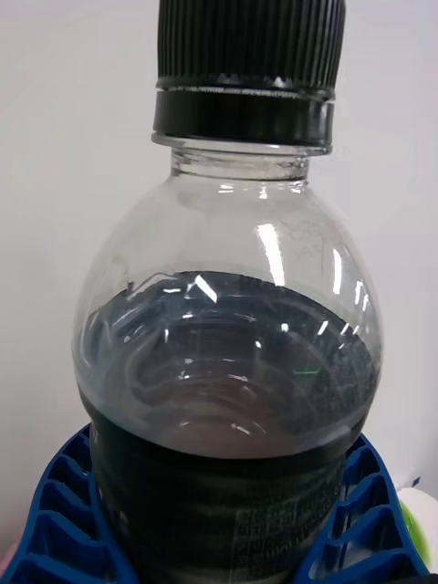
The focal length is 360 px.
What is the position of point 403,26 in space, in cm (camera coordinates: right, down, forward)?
(17.3, -24.8, 33.0)

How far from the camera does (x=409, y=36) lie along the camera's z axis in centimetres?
33.3

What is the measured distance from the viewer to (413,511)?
658mm

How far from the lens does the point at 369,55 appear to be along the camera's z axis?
327 mm

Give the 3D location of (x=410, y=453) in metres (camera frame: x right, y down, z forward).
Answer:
(0.367, 0.304, 0.678)

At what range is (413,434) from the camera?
652 millimetres

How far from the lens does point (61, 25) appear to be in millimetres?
230

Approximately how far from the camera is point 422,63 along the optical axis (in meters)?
0.342

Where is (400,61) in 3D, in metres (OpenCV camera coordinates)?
(0.172, -0.220, 0.336)

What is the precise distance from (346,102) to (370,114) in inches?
1.09

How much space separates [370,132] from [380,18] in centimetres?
9.8

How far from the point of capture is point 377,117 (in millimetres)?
341

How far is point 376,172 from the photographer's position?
13.96 inches

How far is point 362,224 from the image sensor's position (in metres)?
0.370
